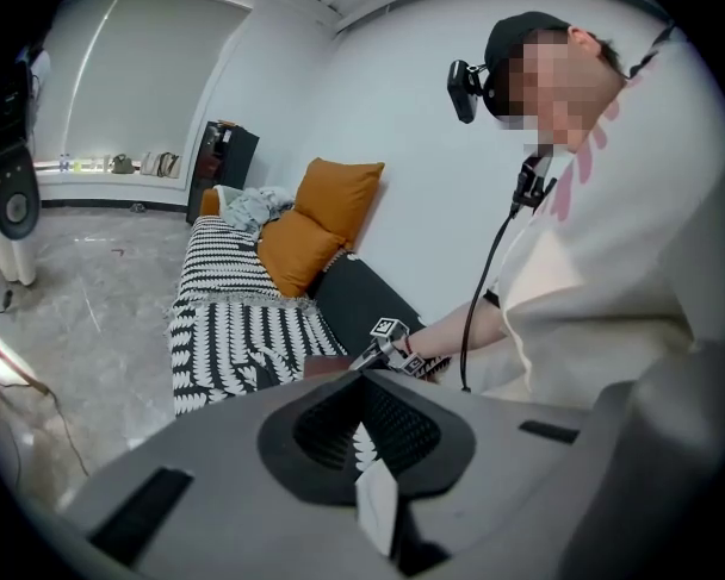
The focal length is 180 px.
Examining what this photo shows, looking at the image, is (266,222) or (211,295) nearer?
(211,295)

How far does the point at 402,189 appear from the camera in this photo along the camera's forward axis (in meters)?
0.63

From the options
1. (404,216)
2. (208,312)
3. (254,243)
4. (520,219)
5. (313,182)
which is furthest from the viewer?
(254,243)

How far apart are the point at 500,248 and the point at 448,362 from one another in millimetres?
374

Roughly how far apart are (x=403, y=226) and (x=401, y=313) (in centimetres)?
31.6

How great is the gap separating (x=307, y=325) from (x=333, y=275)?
246 mm

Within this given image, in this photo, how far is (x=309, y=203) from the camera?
30.83 inches

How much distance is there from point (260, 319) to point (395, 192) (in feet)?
2.27

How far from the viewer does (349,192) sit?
660 millimetres

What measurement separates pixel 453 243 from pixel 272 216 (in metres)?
1.10

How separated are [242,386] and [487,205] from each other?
81.7 cm

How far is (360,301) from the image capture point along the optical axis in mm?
682

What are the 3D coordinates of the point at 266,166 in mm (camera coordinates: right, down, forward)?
(-1072, -1389, 1613)

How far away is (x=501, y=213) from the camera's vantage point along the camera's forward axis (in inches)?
16.13

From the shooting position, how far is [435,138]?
1.682 ft

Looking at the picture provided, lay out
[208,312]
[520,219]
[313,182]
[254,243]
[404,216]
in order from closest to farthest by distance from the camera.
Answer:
[520,219] < [208,312] < [404,216] < [313,182] < [254,243]

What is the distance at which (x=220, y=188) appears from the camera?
3.152 ft

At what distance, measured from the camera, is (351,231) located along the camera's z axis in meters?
0.74

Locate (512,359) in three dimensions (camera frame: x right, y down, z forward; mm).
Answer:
(411, 193, 399)

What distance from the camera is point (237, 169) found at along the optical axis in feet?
4.26

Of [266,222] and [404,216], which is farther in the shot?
[266,222]

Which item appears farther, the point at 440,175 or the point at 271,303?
the point at 271,303

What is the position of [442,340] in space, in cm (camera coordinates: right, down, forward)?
(18.6, 11.6, 39.1)
